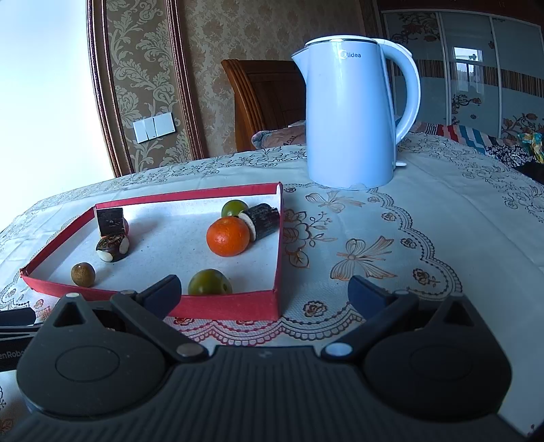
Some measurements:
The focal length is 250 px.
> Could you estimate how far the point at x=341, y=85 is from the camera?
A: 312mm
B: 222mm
A
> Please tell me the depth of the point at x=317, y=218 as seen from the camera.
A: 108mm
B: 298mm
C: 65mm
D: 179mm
B
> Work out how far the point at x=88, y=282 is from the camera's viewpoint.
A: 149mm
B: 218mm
B
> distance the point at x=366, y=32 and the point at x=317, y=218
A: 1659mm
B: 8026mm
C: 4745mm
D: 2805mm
D
